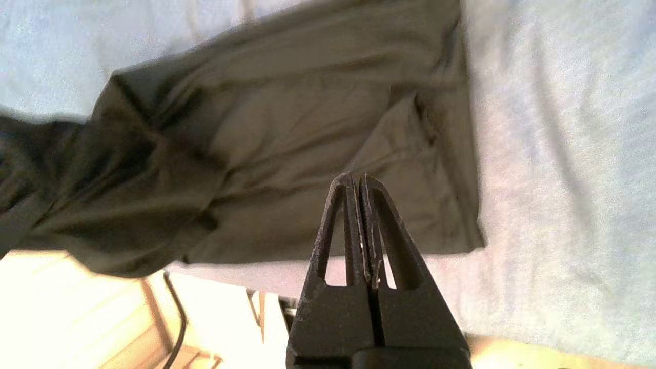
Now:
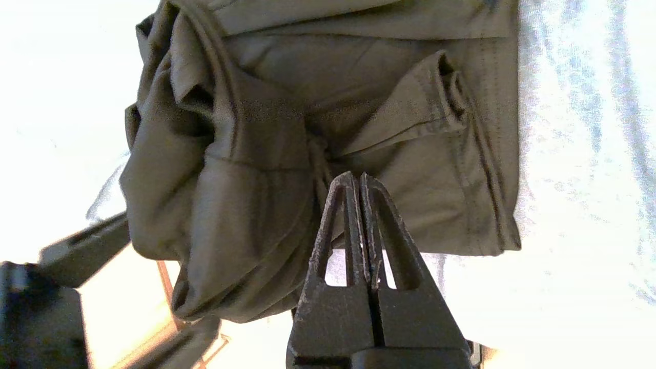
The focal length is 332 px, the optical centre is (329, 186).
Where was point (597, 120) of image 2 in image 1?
[533, 142]
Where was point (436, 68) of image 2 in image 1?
[412, 105]
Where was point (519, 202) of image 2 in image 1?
[480, 211]
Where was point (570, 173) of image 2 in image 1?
[518, 184]
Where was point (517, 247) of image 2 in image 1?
[483, 246]
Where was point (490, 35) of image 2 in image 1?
[449, 80]
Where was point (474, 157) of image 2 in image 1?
[443, 175]
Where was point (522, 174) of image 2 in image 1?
[480, 189]
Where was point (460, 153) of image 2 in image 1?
[433, 172]
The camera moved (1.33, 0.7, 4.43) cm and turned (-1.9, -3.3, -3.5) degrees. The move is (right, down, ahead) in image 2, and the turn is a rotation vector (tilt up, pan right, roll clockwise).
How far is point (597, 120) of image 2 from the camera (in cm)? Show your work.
Same point in image 1: (533, 142)
Lens distortion: small
With the camera's turn undone = (533, 142) rotated by (1.9, 3.3, 3.5) degrees = (564, 143)
Shift in x = 564 - 597 = -33 px
Pixels from centre = 564 - 329 = 235 px
Depth = (focal length × move right - pixels from centre × move ahead) / shift = (332 × 1.33 - 235 × 4.43) / (-33) = (441.56 - 1041.05) / (-33) = -599.49 / (-33) = 18.2 cm
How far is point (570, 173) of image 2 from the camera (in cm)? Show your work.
Same point in image 1: (518, 184)
Lens distortion: small
With the camera's turn undone = (518, 184) rotated by (1.9, 3.3, 3.5) degrees = (544, 185)
Shift in x = 544 - 570 = -26 px
Pixels from centre = 544 - 329 = 215 px
Depth = (focal length × move right - pixels from centre × move ahead) / shift = (332 × 1.33 - 215 × 4.43) / (-26) = (441.56 - 952.45) / (-26) = -510.89 / (-26) = 19.6 cm
